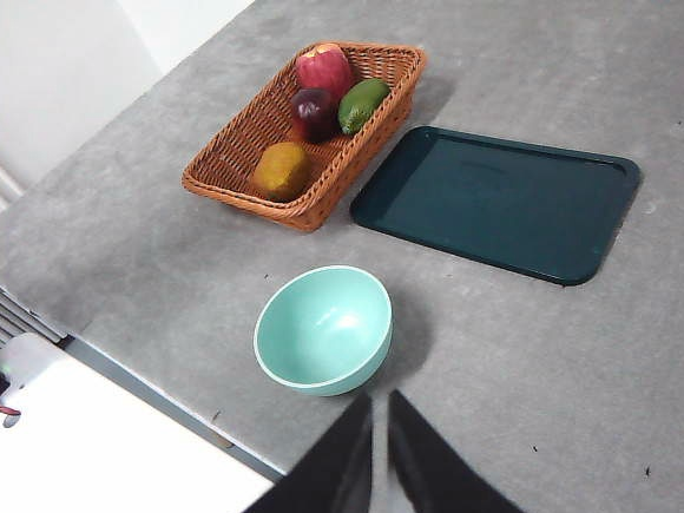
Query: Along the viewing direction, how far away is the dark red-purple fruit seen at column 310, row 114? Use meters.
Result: 0.631 meters.
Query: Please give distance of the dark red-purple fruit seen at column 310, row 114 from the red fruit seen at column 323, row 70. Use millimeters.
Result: 72 millimeters.
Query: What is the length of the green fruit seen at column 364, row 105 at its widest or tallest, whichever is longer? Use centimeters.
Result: 7.5 centimeters.
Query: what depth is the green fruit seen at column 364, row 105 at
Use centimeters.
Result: 61.6 centimeters.
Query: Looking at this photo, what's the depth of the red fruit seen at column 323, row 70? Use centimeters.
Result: 66.1 centimeters.
